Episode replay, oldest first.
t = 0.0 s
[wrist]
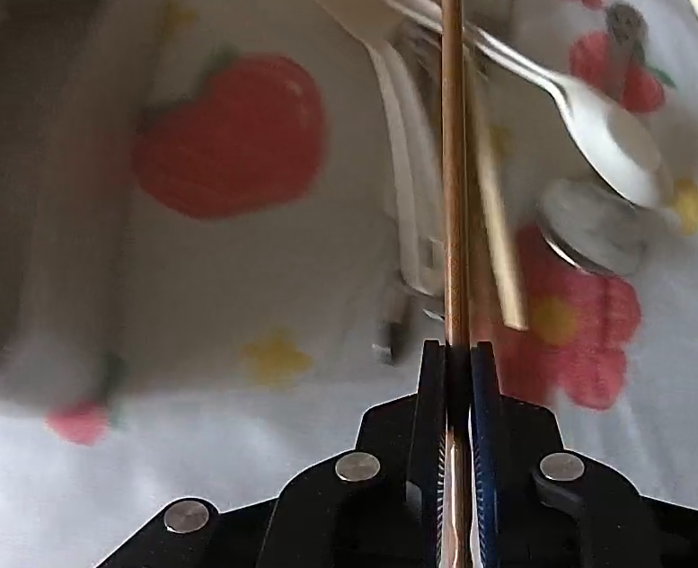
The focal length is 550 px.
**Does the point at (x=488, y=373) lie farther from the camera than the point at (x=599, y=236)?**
Nope.

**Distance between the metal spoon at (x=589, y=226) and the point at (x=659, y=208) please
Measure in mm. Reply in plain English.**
That's roughly 37 millimeters.

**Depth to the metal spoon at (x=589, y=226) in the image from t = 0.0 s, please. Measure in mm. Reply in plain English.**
182 millimeters or so.

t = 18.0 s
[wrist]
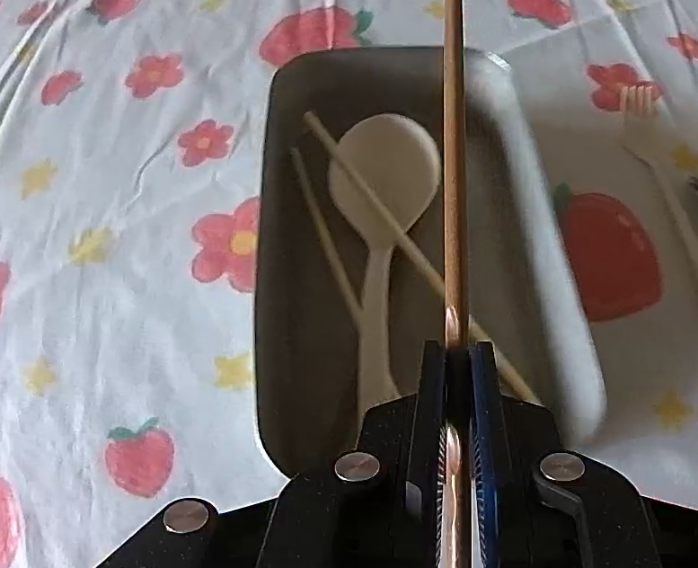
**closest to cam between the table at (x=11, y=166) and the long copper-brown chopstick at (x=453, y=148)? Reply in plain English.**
The long copper-brown chopstick is nearer the lens.

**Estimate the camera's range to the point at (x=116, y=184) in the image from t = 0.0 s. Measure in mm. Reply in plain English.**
That's 185 millimeters.

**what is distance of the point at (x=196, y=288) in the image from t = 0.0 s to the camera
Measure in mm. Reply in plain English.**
The depth is 187 millimeters.

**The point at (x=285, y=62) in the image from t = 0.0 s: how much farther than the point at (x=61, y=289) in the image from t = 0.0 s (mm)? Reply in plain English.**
76 millimeters behind.

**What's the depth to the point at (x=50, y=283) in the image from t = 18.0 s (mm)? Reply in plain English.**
The camera is 274 millimeters from the point at (x=50, y=283) in the image from t = 18.0 s.

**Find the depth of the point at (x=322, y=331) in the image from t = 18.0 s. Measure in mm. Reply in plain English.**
Looks like 254 millimeters.

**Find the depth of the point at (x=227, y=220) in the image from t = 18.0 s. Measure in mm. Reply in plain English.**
It's about 286 millimeters away.

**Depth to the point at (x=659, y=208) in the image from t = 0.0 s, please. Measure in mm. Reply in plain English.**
Looks like 190 millimeters.

